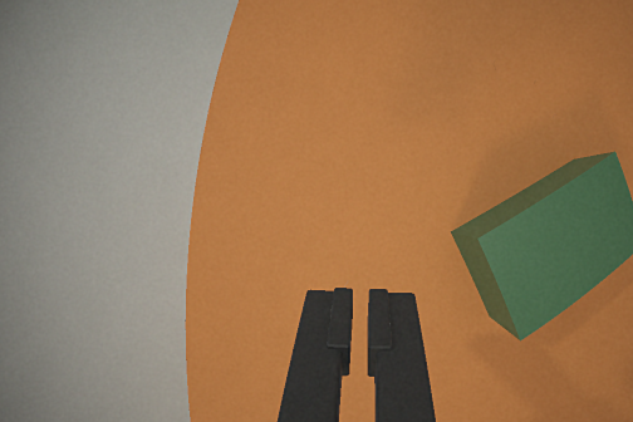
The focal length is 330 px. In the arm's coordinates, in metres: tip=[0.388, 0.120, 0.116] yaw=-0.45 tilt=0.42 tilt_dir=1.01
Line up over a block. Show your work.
Block: pixel (550, 243)
Where the gripper would land: (355, 265)
Offset right in the image ~ 0.096 m
Offset up in the image ~ 0.019 m
Image right, in the arm's axes = (cos(yaw), sin(yaw)) = (cos(-0.45), sin(-0.45)) = (0.900, -0.435)
Image up, in the arm's axes = (-sin(yaw), cos(yaw)) = (0.435, 0.900)
Move = offset right * image right + offset up * image up = 0.096 * (0.900, -0.435) + 0.019 * (0.435, 0.900) = (0.095, -0.025) m
Goal = tip + move = (0.388, 0.120) + (0.095, -0.025) = (0.483, 0.095) m
Distance to move = sqrt(0.095**2 + (-0.025)**2) = 0.098 m
Lined up to begin with (within 0.02 m)? 0.098 >= 0.02, so no
